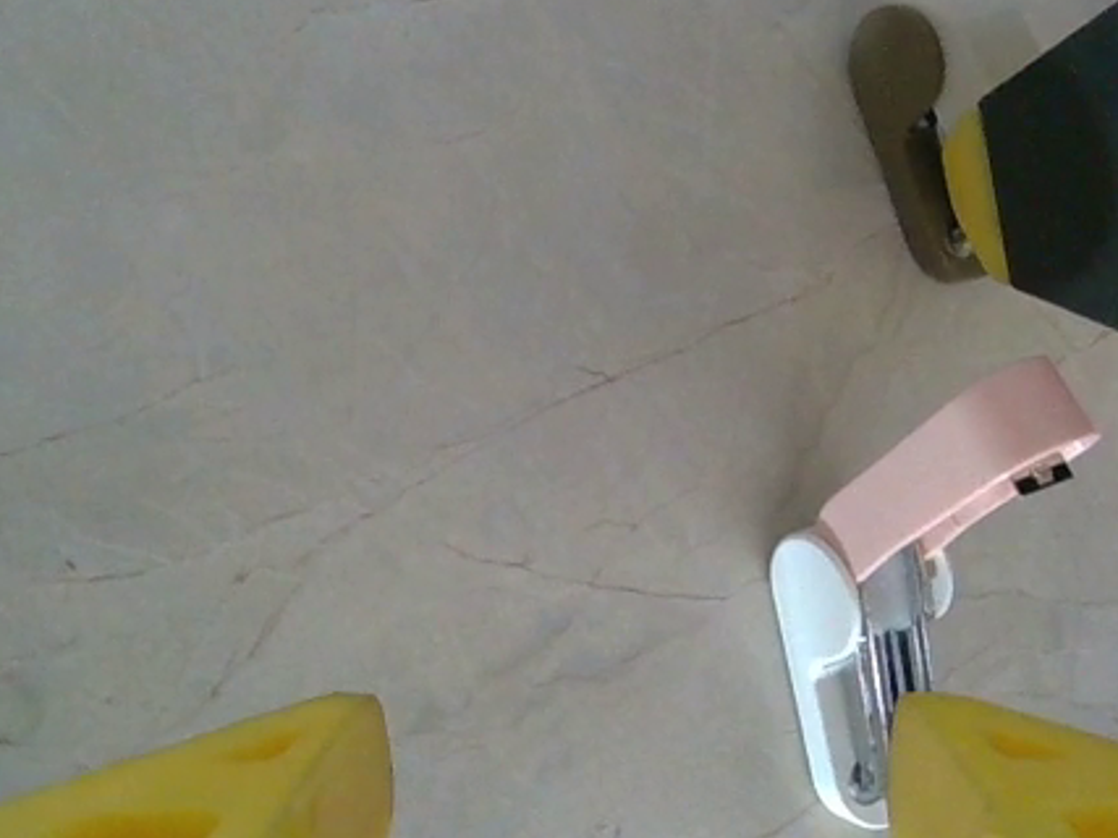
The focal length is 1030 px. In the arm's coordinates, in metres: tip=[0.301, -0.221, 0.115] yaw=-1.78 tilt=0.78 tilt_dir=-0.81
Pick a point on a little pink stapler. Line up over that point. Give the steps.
Little pink stapler: pixel (860, 580)
Going straight down, the gripper lands at: (362, 649)
Offset right in the picture: about 0.087 m
Offset up in the picture: about 0.009 m
Picture right, in the arm's axes = (cos(yaw), sin(yaw)) = (cos(-1.78), sin(-1.78)) = (-0.208, -0.978)
Picture up, in the arm's axes = (-sin(yaw), cos(yaw)) = (0.978, -0.208)
Move = offset right * picture right + offset up * picture up = 0.087 * (-0.208, -0.978) + 0.009 * (0.978, -0.208) = (-0.009, -0.087) m
Target = tip + move = (0.301, -0.221) + (-0.009, -0.087) = (0.292, -0.308) m
Distance to move = sqrt((-0.009)^2 + (-0.087)^2) = 0.087 m
Already lined up (within 0.02 m)? 0.087 >= 0.02, so no
